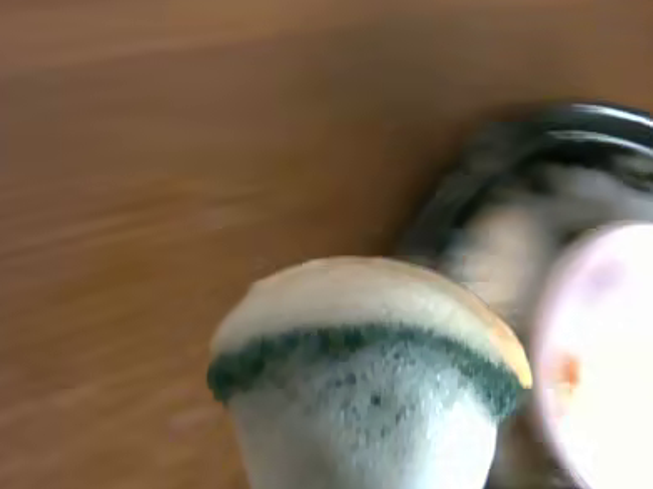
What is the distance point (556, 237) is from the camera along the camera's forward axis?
327 mm

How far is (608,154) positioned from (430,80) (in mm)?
134

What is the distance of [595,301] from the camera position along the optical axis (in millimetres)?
324

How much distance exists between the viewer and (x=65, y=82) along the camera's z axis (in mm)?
281

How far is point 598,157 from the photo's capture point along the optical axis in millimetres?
350

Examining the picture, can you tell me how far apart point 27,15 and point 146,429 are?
209 millimetres

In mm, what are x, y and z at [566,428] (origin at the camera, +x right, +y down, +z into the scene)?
(140, 107, 298)

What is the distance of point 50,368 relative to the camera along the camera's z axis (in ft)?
0.82

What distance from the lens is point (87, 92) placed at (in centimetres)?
28.3

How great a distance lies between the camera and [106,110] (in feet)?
0.93

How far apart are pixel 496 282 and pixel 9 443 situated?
252 millimetres

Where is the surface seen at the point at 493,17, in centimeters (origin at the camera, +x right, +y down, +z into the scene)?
(11.2, -15.2, 35.8)

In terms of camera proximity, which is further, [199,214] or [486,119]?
[486,119]

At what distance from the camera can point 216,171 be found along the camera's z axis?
28.9 cm

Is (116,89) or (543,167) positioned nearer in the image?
(116,89)

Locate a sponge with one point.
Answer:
(368,413)

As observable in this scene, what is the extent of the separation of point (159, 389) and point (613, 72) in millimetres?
363
